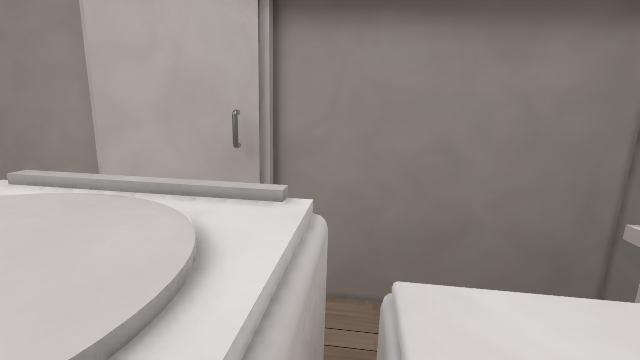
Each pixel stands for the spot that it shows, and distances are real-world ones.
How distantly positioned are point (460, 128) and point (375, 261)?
0.895m

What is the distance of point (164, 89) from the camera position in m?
1.797

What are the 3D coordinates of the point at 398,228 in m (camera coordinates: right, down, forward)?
(0.456, 0.281, 1.913)

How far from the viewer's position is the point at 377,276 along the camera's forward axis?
1993 mm

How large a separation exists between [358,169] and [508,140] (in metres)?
0.800

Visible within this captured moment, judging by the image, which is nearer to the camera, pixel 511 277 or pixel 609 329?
pixel 609 329

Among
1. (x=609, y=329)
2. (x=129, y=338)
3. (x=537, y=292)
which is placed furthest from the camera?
(x=537, y=292)

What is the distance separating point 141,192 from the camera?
0.623 meters

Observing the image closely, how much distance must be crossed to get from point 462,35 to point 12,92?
266.8 cm

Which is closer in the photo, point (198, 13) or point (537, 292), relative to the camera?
point (198, 13)

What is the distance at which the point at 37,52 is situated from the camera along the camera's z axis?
197.6cm

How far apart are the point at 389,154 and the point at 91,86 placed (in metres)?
1.735

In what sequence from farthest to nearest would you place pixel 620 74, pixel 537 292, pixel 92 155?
pixel 92 155
pixel 537 292
pixel 620 74

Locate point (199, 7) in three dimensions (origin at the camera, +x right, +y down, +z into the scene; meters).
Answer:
(-0.615, -0.880, 1.683)

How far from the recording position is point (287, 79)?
1.818 metres

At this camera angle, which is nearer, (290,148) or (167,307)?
(167,307)

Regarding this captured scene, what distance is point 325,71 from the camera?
178.3 cm

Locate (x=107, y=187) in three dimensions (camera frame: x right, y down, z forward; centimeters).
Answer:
(-40.6, 1.4, 63.0)

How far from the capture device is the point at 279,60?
70.97 inches

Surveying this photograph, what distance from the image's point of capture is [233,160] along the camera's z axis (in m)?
1.831

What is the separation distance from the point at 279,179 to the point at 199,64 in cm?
75.4

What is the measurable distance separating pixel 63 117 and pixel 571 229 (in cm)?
303.7

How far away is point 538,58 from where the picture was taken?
5.375 feet
